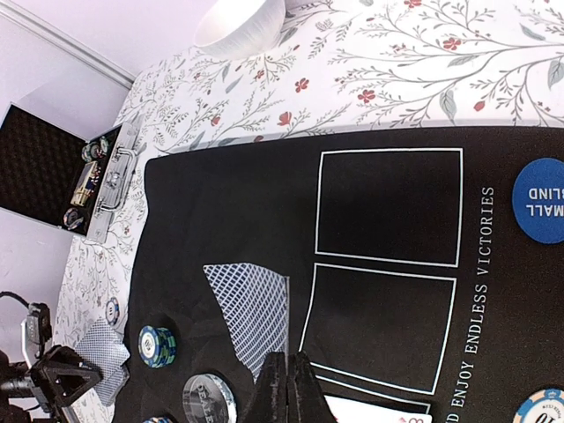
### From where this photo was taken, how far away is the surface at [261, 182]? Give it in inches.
The depth is 9.4 in.

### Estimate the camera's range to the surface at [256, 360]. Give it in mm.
It's 119 mm away.

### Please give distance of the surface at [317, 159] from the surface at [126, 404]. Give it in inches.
14.2 in or so.

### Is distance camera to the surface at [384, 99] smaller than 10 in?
Yes

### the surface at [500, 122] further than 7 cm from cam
Yes

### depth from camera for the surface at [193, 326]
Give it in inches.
Close to 10.0 in.

